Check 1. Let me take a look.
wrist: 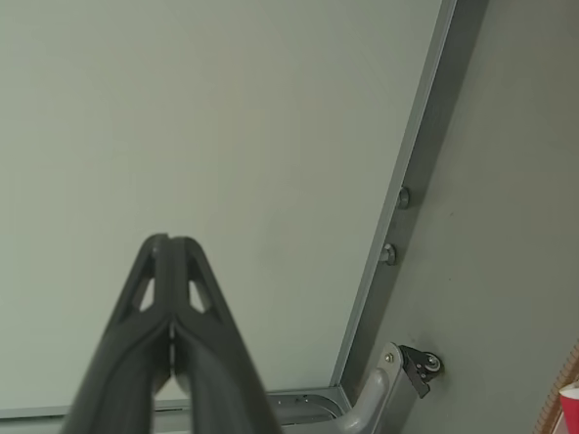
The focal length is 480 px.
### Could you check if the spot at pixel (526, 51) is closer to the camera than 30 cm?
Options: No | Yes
No

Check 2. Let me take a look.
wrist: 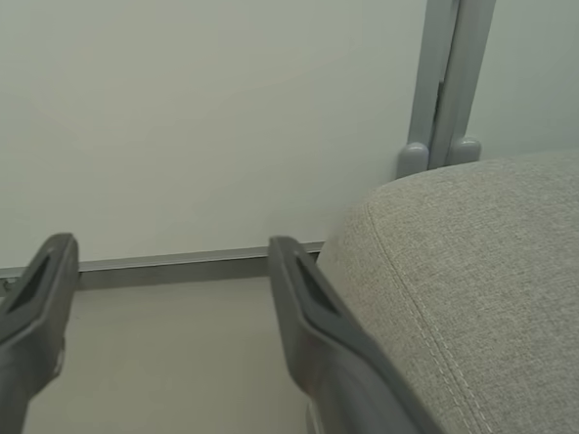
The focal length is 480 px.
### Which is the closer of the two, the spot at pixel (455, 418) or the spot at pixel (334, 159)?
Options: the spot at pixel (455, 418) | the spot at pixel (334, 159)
the spot at pixel (455, 418)

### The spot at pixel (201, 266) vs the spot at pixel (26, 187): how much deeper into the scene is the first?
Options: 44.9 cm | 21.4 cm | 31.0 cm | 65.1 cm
21.4 cm

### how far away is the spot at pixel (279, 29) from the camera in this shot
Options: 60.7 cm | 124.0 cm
60.7 cm

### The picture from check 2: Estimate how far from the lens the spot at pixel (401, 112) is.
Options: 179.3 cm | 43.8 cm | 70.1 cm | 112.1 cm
70.1 cm

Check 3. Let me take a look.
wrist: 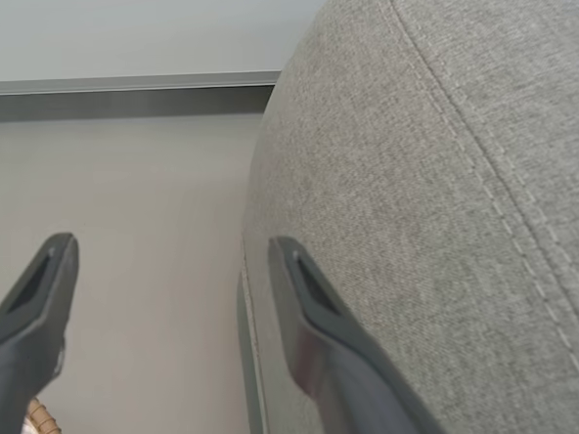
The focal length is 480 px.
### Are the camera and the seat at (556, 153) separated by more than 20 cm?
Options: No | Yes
No

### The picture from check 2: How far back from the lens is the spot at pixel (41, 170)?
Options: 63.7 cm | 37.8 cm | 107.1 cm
63.7 cm

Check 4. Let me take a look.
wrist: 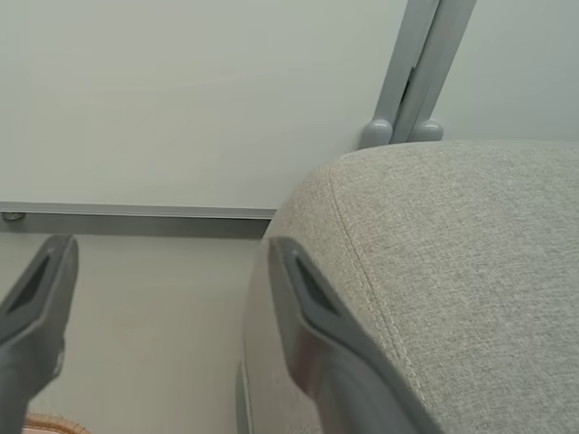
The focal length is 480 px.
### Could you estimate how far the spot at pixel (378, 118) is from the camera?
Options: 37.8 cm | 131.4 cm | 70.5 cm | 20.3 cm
70.5 cm

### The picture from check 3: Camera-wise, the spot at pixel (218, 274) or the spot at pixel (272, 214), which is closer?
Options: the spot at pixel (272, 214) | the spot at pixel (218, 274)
the spot at pixel (272, 214)

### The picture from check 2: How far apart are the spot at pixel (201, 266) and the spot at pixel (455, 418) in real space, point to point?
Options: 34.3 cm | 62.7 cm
62.7 cm

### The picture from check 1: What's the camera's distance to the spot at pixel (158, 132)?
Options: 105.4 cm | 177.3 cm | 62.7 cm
62.7 cm

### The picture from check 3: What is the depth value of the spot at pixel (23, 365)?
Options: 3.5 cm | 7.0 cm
7.0 cm

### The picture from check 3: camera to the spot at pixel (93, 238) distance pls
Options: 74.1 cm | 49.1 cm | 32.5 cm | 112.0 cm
49.1 cm

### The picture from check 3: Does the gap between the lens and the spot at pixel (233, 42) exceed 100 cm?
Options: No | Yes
No

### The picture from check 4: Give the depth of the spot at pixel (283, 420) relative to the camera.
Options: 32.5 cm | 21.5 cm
32.5 cm

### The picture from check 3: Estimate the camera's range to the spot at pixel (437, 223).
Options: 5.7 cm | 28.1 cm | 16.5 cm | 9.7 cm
16.5 cm

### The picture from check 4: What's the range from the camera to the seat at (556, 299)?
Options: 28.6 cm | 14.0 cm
28.6 cm

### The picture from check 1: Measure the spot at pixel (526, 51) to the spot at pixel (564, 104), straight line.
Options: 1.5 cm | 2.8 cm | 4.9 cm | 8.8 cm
8.8 cm

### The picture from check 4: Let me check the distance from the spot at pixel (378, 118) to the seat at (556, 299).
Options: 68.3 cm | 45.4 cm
45.4 cm

